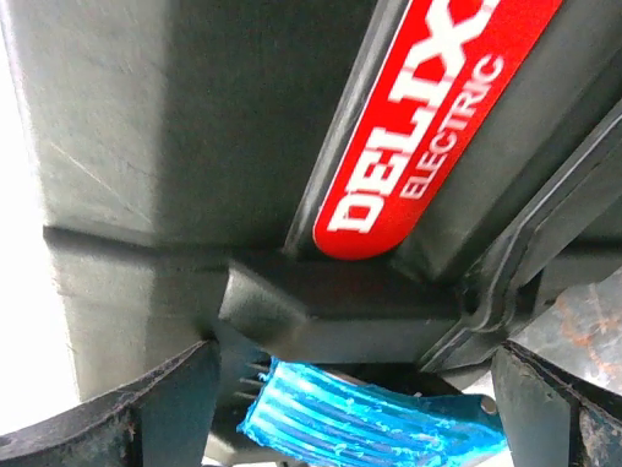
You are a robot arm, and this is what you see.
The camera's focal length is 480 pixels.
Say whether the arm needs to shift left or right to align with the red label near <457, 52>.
right
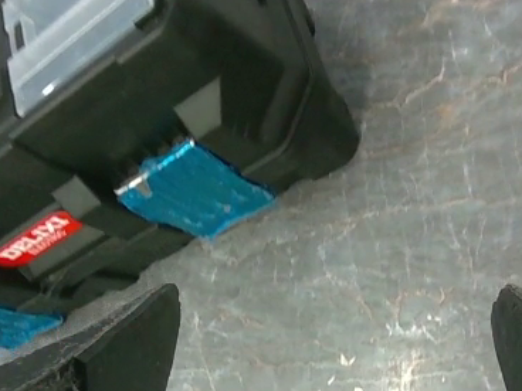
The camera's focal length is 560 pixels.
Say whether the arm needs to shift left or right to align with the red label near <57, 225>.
left
